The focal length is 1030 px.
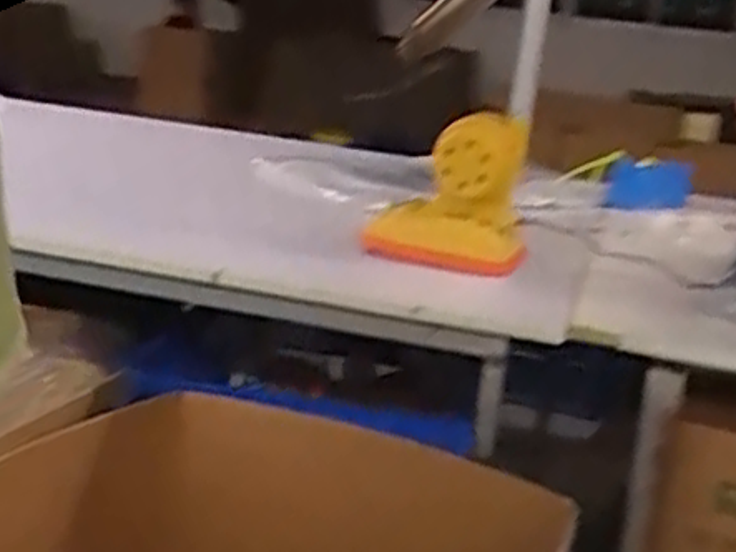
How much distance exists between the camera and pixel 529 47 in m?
1.493

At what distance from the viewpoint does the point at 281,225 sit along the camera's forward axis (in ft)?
7.064

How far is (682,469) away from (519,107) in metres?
0.571

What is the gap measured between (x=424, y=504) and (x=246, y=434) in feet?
0.898

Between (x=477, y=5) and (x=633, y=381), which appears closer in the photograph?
(x=477, y=5)

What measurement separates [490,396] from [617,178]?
39.37 inches

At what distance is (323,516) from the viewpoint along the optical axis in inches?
55.42

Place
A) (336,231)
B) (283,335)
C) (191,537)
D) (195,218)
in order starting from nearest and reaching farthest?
(191,537), (336,231), (195,218), (283,335)

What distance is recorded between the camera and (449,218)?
160.5 cm

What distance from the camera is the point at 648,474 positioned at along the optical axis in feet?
4.505

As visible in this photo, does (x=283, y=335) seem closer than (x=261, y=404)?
No

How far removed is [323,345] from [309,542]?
1.233 meters

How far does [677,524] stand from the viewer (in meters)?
1.459

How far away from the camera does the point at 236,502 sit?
1.431 metres

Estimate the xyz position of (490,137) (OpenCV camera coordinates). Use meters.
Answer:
(0.181, -0.204, 1.507)

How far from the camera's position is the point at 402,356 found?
8.170ft

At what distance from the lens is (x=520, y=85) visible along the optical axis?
1525 millimetres

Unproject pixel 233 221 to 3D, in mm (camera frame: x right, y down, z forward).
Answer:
(-287, -116, 2224)

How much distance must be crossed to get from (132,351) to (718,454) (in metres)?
0.975

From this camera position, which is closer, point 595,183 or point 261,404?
point 261,404

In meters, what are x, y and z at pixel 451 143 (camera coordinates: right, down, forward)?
(0.125, -0.199, 1.548)

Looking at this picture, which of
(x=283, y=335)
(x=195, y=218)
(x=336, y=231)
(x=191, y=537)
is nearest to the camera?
(x=191, y=537)

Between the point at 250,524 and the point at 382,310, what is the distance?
346mm
